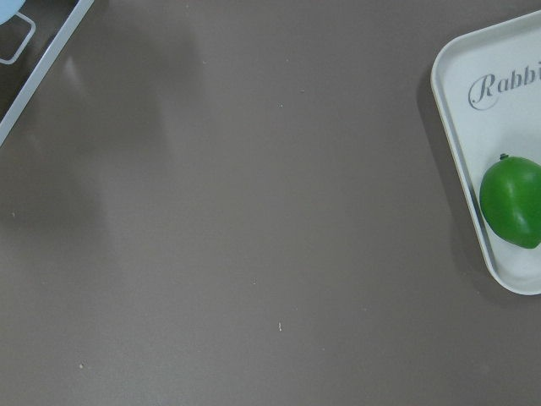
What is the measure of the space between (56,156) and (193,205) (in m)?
0.134

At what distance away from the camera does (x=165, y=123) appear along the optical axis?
35.0 cm

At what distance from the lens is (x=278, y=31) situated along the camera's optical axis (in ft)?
1.120

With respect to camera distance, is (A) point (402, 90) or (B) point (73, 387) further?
(B) point (73, 387)

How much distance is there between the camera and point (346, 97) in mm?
339

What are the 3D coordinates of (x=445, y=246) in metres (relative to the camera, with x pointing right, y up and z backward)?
(0.149, -0.035, -0.337)

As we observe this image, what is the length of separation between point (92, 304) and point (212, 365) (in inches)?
4.83

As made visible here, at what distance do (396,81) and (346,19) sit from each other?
6.9 cm

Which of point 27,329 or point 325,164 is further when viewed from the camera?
point 27,329

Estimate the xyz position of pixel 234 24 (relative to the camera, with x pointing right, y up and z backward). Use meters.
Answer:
(-0.032, 0.158, -0.344)

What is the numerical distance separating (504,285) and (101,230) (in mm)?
349

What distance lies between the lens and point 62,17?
0.348 m

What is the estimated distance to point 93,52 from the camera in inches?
13.89

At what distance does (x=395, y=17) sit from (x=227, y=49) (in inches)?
5.75

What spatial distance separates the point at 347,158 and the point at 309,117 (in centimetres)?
4.8

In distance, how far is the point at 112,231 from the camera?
35.6 centimetres

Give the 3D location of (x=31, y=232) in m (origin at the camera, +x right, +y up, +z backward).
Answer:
(-0.220, -0.025, -0.361)

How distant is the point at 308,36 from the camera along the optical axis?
1.115 ft

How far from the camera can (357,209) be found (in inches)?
13.41

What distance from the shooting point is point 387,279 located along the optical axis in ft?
1.117
